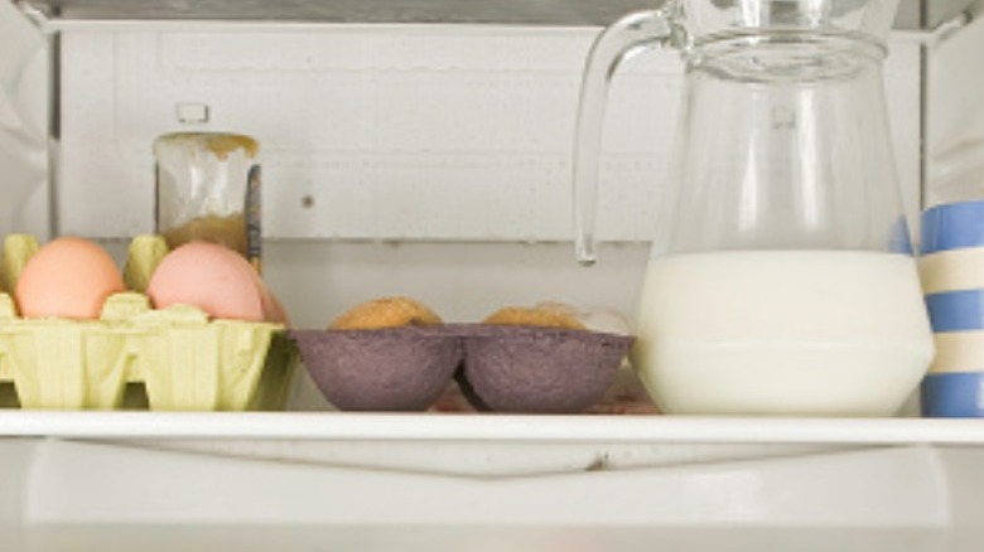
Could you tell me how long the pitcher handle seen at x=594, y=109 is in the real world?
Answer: Approximately 111 millimeters.
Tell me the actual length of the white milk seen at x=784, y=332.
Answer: Approximately 122 millimeters.
